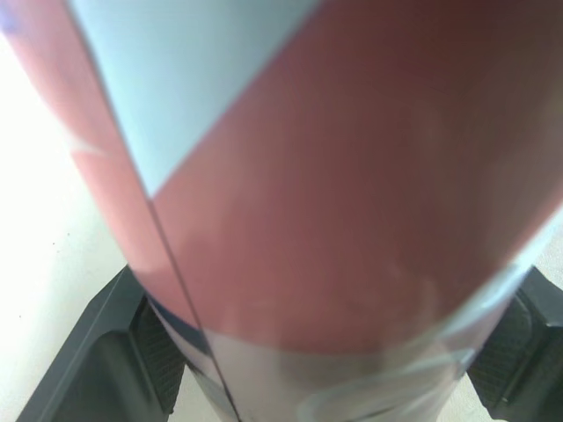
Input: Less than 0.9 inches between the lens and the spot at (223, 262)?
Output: nope
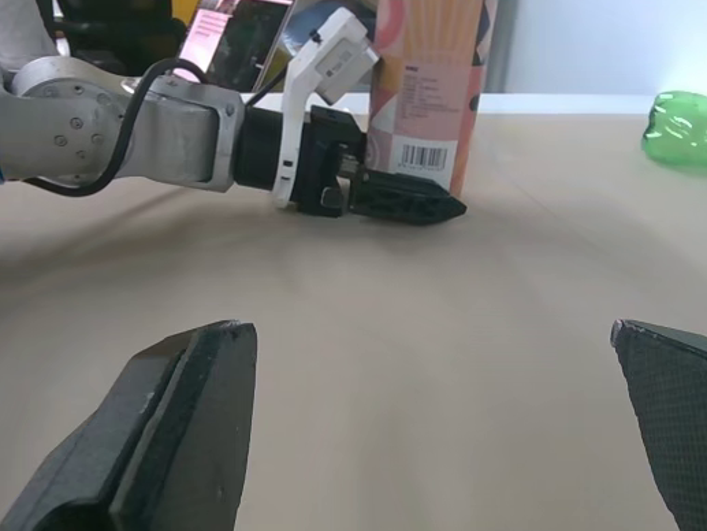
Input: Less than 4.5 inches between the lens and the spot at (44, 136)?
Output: nope
